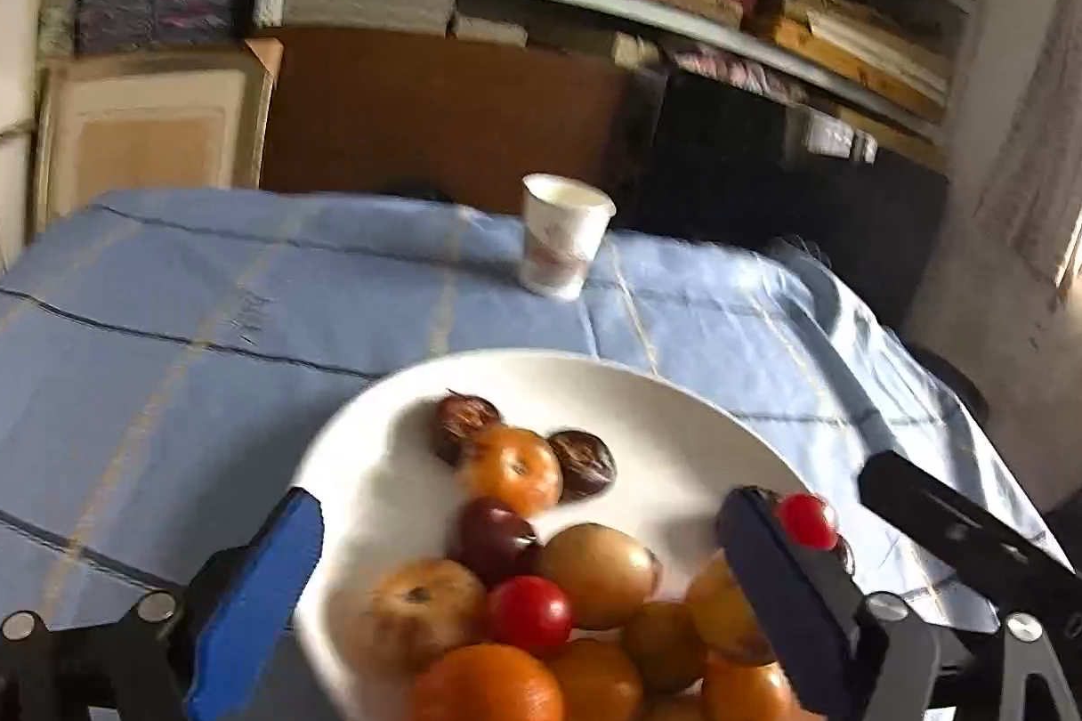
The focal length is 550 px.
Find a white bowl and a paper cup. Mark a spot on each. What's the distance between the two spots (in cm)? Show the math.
White bowl: at (352, 457), depth ≈ 23.5 cm
Paper cup: at (563, 248), depth ≈ 42.9 cm
Difference in the image plane ≈ 16.9 cm
Depth difference = 42.9 - 23.5 = 19.4 cm
Straight-line distance = √(difference in the image plane² + depth difference²) = √(16.9² + 19.4²) = 25.7 cm
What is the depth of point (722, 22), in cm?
108.7
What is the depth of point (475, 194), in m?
1.235
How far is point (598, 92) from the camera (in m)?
1.148
